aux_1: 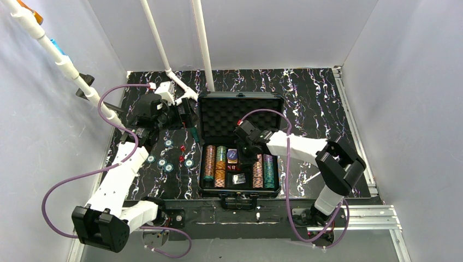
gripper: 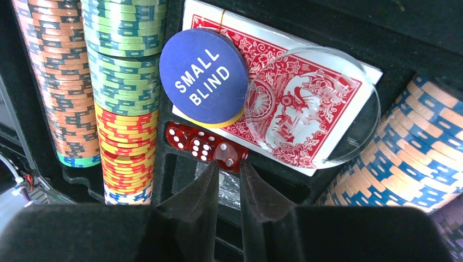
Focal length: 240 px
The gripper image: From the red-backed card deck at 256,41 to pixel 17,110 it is 176 millimeters.
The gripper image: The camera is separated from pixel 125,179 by 170 millimeters.
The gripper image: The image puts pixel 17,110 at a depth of 166 millimeters.
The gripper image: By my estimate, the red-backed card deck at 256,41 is 104 millimeters from the camera.
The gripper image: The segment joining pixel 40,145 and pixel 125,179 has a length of 88 millimeters.
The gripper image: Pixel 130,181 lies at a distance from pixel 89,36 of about 102 millimeters.
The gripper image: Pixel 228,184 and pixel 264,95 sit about 95 millimeters from each other.
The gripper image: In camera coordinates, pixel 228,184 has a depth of 184 millimeters.
